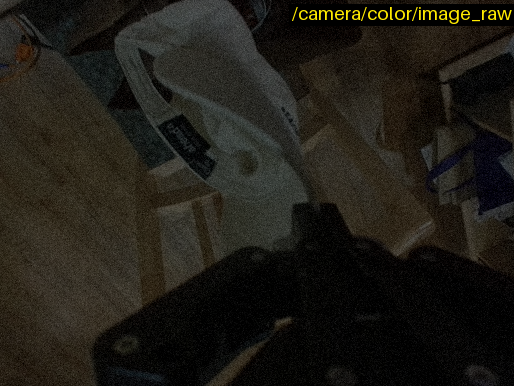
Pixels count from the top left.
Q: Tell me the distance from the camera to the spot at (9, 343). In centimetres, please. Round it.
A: 166 cm, roughly.
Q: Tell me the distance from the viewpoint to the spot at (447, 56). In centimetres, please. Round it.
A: Approximately 142 cm.
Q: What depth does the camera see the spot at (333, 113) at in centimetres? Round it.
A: The spot at (333, 113) sits about 82 cm away.
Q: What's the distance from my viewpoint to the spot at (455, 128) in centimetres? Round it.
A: Somewhere near 134 cm.
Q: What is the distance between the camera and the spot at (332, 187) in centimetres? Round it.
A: Roughly 163 cm from the viewpoint.
